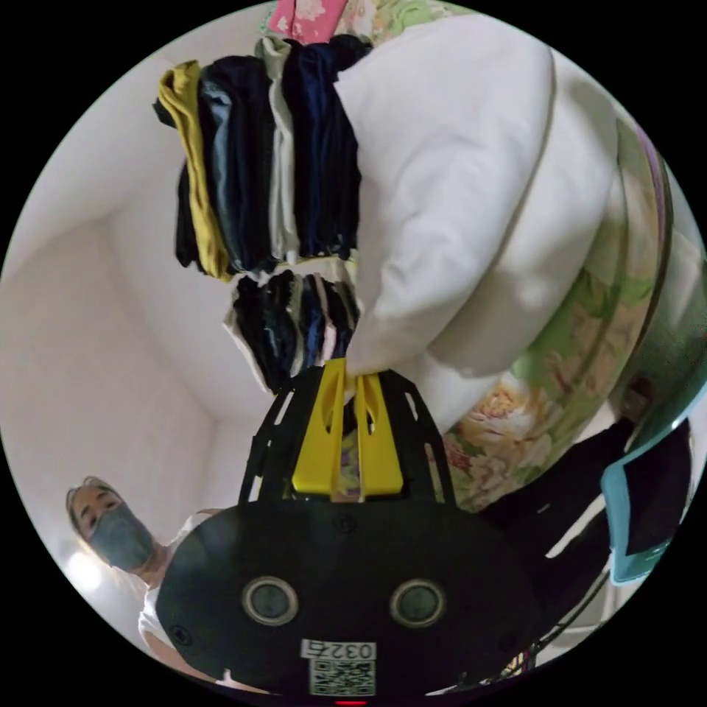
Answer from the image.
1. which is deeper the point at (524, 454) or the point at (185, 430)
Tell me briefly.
Farther: the point at (185, 430)
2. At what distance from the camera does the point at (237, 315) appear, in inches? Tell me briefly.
About 17.7 in from the camera.
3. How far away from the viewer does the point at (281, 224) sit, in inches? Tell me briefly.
Estimated at 9.3 in.
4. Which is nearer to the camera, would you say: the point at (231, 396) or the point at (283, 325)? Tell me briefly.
the point at (283, 325)
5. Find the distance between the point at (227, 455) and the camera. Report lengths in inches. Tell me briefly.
75.1 in.
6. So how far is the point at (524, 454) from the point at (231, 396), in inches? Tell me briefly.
Just about 93.1 in.
